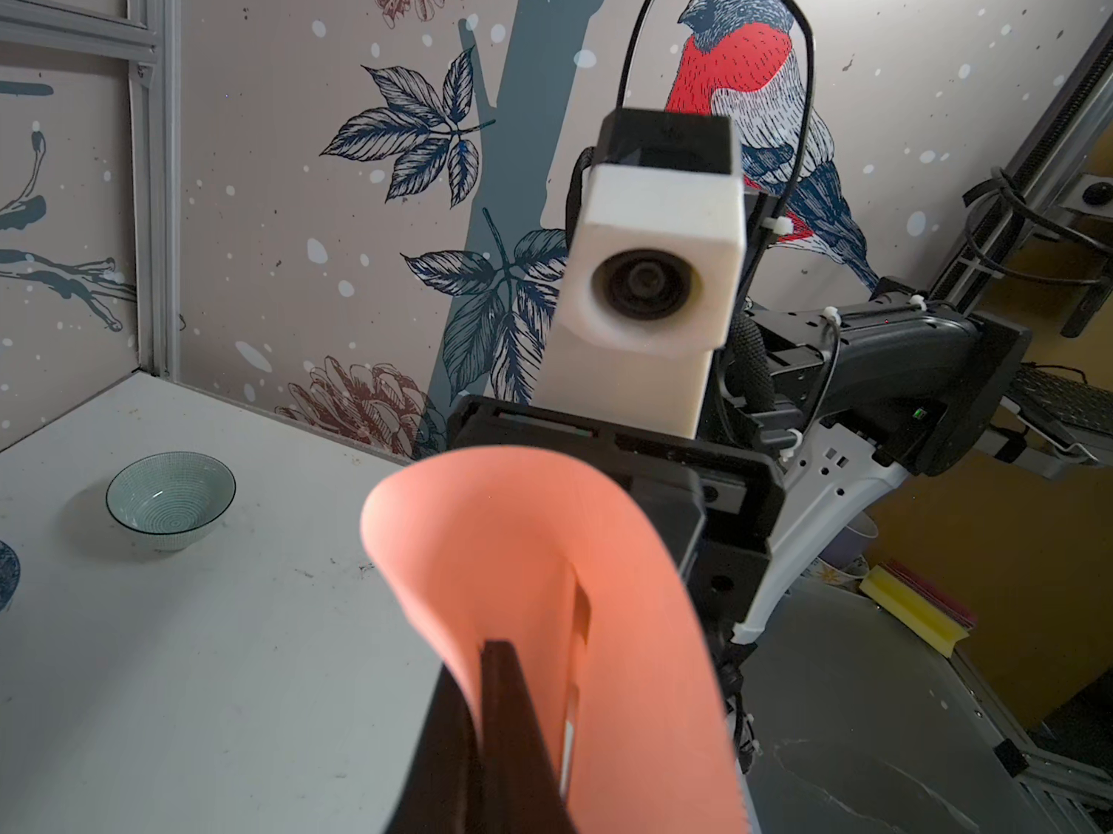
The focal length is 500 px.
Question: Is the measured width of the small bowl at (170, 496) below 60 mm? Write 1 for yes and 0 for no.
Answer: 0

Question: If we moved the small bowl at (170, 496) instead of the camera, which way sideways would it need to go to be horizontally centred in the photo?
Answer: right

